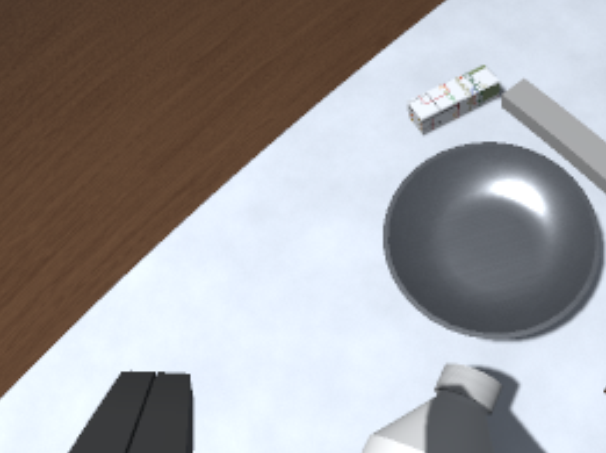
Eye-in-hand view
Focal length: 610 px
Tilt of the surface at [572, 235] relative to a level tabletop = 41 deg
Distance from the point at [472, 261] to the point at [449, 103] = 105 mm
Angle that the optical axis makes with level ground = 59 deg
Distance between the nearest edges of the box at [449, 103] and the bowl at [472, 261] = 32 mm
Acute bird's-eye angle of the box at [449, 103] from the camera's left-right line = 25 deg
